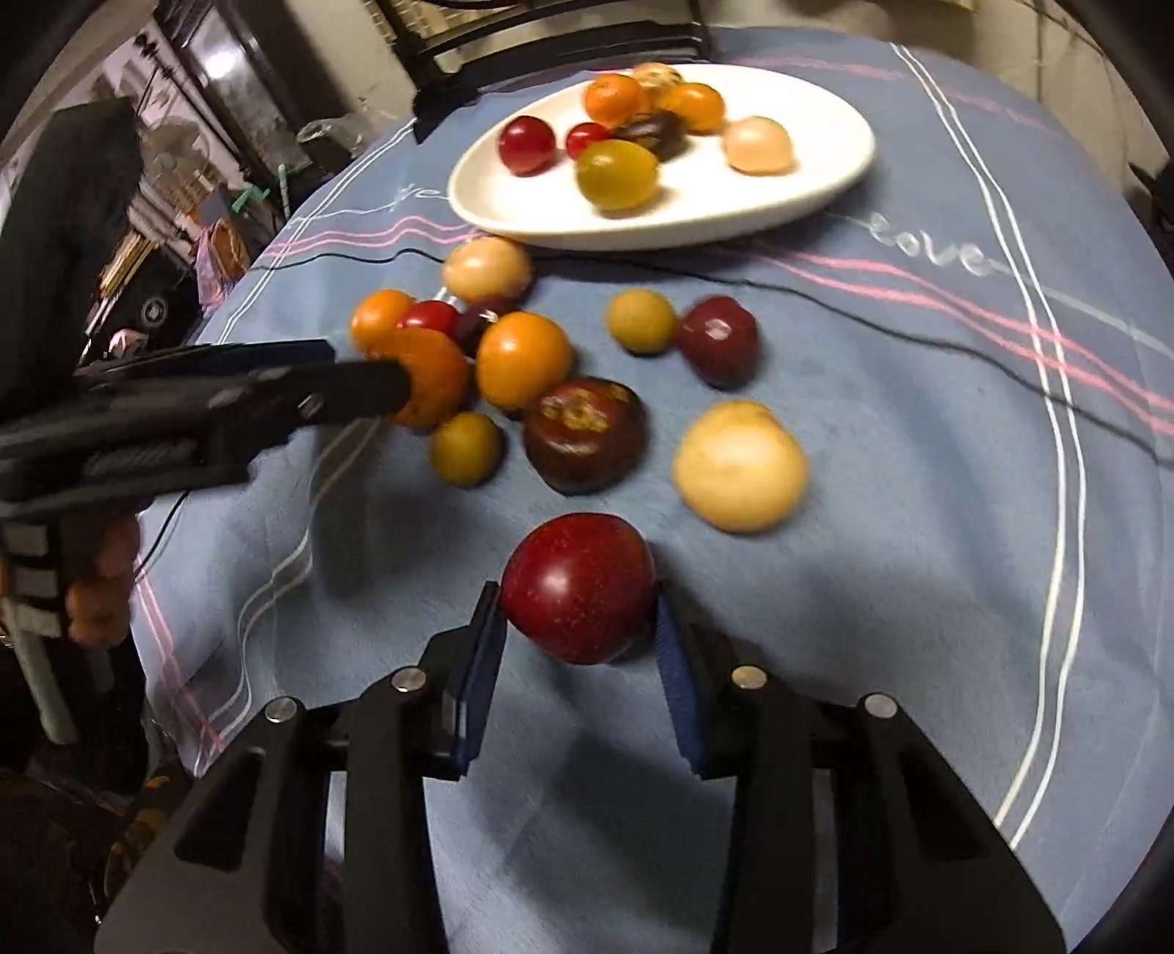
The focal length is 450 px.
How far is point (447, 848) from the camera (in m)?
0.111
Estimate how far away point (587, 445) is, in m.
0.141
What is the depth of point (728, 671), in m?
0.080
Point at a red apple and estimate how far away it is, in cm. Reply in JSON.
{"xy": [579, 583], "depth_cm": 9.9}
